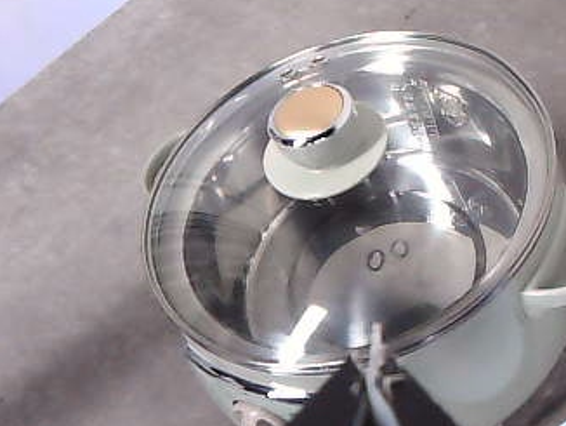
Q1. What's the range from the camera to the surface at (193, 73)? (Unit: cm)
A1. roughly 79.4 cm

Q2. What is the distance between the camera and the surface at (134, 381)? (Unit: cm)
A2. roughly 58.4 cm

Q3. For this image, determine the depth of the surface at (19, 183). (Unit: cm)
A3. roughly 77.8 cm

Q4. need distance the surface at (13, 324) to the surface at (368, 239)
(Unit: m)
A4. roughly 0.307 m

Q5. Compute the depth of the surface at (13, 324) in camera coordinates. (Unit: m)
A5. roughly 0.665 m

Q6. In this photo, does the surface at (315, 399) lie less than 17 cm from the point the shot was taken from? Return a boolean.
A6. true

